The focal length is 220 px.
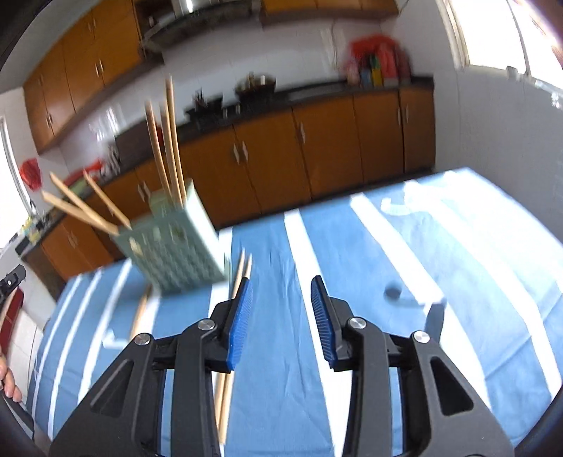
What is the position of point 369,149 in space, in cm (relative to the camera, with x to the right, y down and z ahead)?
(61.6, -55.3, 135.7)

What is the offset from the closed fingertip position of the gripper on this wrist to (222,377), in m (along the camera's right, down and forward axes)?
(-0.065, 0.124, 0.059)

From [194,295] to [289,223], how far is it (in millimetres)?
205

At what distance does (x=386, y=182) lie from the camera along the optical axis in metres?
1.542

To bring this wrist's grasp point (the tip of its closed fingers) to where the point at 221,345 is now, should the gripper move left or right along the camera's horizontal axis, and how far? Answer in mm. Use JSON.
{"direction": "left", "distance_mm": 22}

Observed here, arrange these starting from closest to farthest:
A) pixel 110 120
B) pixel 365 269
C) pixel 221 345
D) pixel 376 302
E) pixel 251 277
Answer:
1. pixel 221 345
2. pixel 376 302
3. pixel 365 269
4. pixel 251 277
5. pixel 110 120

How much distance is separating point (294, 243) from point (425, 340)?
0.290 m

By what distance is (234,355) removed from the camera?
0.212 ft

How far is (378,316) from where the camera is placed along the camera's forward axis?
8.23 inches

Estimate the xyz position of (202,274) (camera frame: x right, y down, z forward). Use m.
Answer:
(-0.111, 0.065, 0.287)

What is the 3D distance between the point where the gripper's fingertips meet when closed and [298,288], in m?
0.151

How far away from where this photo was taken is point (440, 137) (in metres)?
1.275

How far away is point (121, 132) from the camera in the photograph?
4.751 ft

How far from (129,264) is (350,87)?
1737mm

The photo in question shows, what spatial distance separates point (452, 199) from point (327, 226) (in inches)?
10.55

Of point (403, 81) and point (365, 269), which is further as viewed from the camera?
point (403, 81)

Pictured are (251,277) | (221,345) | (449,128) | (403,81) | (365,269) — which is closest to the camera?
(221,345)

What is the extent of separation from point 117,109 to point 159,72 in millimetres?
548

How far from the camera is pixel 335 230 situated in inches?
13.72

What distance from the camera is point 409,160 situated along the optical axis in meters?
1.422

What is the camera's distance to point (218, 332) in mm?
73

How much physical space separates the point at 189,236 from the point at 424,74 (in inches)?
75.78

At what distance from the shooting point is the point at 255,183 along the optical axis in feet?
4.637

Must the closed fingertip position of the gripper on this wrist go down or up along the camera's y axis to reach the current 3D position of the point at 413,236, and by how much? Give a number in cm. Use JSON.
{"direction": "up", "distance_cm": 2.4}

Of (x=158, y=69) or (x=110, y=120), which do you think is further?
(x=110, y=120)

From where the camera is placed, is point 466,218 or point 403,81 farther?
point 403,81

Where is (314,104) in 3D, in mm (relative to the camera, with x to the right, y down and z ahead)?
(199, -753, 1159)
